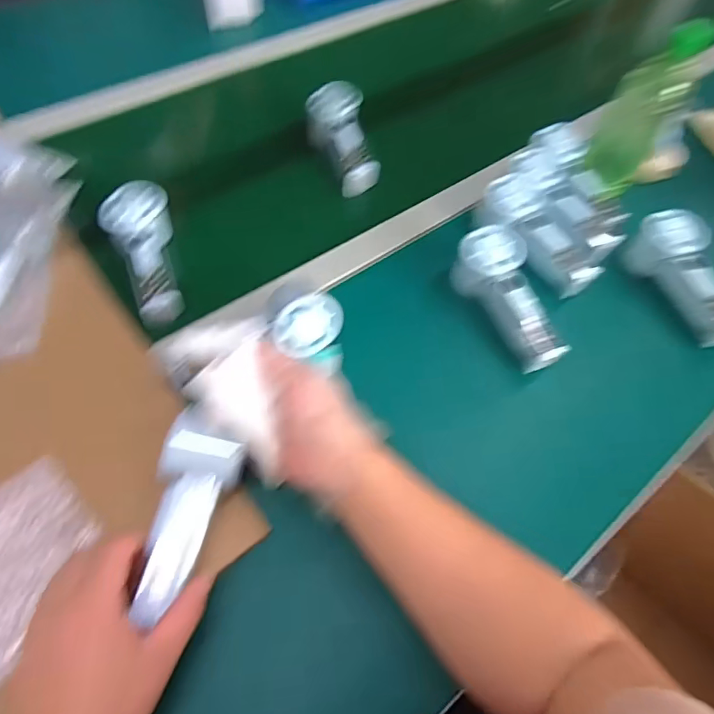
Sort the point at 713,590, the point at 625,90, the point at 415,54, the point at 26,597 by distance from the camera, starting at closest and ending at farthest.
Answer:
the point at 26,597 → the point at 625,90 → the point at 713,590 → the point at 415,54

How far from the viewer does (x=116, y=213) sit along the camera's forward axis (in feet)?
1.684

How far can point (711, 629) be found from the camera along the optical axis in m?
1.104

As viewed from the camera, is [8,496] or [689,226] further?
[689,226]

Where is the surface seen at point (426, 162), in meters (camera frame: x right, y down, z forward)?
(0.212, -0.603, 1.522)

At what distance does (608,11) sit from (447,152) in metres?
0.512

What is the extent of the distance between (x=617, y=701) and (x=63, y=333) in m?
0.517

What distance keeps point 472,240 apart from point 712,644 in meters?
1.112

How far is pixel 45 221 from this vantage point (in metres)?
0.509

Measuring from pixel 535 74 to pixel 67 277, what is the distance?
4.211 ft

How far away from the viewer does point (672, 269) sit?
564 mm

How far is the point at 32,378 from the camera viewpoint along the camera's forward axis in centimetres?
45.1

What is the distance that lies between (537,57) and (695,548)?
1.208 metres

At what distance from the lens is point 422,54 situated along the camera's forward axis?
1.362 meters

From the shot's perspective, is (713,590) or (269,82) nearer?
(713,590)

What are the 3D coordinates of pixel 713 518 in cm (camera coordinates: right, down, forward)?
(70.5, 31.6, 104.5)

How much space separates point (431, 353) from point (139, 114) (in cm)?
104.7

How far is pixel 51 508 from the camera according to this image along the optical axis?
393 millimetres

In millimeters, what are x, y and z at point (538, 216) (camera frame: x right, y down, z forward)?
(202, -159, 561)

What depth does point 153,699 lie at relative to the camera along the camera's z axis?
0.321m

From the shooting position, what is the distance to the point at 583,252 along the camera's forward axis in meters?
0.560

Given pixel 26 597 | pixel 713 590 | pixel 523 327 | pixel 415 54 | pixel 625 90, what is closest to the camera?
pixel 26 597
